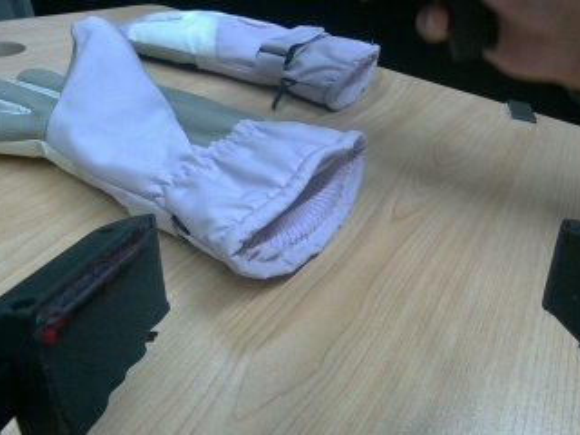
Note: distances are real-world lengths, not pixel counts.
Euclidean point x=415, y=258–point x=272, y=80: 21.1 cm.
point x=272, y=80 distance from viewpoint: 33.1 cm.
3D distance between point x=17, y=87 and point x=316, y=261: 21.9 cm.
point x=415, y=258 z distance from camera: 18.7 cm.
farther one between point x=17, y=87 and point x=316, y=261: Point x=17, y=87.
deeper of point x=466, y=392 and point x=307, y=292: Point x=307, y=292.
